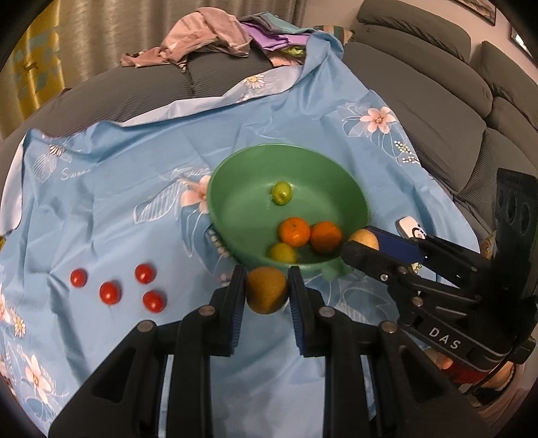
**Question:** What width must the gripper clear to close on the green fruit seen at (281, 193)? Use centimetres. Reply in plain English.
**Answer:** The green fruit seen at (281, 193) is roughly 3.4 centimetres across.

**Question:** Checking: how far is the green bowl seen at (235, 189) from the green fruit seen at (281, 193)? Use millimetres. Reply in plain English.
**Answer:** The distance separating the green bowl seen at (235, 189) and the green fruit seen at (281, 193) is roughly 69 millimetres.

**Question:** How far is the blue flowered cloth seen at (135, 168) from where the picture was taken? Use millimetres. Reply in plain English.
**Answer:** The blue flowered cloth seen at (135, 168) has a depth from the camera of 354 millimetres.

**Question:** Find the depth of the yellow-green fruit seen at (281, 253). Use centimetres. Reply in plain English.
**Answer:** The depth of the yellow-green fruit seen at (281, 253) is 24.3 centimetres.

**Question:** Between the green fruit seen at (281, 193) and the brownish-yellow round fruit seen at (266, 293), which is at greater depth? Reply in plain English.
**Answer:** From the camera's viewpoint, the farther of the green fruit seen at (281, 193) and the brownish-yellow round fruit seen at (266, 293) is the green fruit.

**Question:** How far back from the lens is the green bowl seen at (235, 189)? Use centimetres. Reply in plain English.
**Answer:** Measured from the camera, the green bowl seen at (235, 189) is 30.1 centimetres away.

